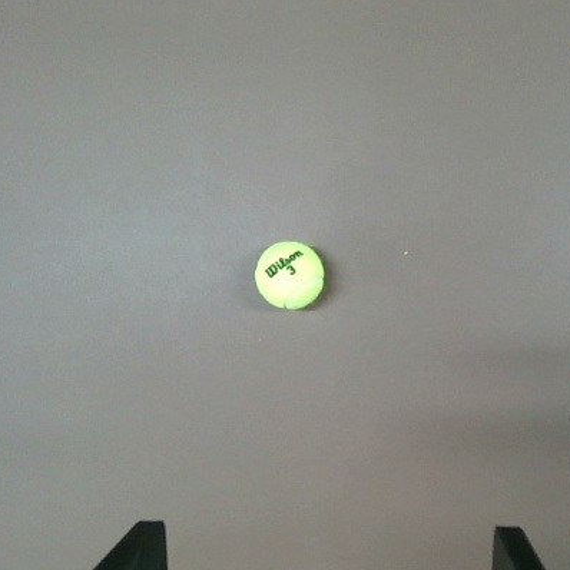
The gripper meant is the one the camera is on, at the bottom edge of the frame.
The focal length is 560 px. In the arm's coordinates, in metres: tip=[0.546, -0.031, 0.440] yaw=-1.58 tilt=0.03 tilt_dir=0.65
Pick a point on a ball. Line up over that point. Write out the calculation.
Ball: at (291, 274)
Going straight down, the gripper lands at: (365, 379)
Gap right in the picture ~ -0.069 m
Gap up in the picture ~ 0.110 m
Picture right, in the arm's axes = (cos(yaw), sin(yaw)) = (cos(-1.58), sin(-1.58)) = (-0.009, -1.000)
Picture up, in the arm's axes = (-sin(yaw), cos(yaw)) = (1.000, -0.009)
Move = gap right * picture right + gap up * picture up = -0.069 * (-0.009, -1.000) + 0.110 * (1.000, -0.009) = (0.111, 0.068) m
New position = tip + move = (0.546, -0.031) + (0.111, 0.068) = (0.657, 0.037) m
Length of the move = sqrt(0.111**2 + 0.068**2) = 0.130 m
Lined up before the move (within 0.02 m)? 0.130 >= 0.02, so no
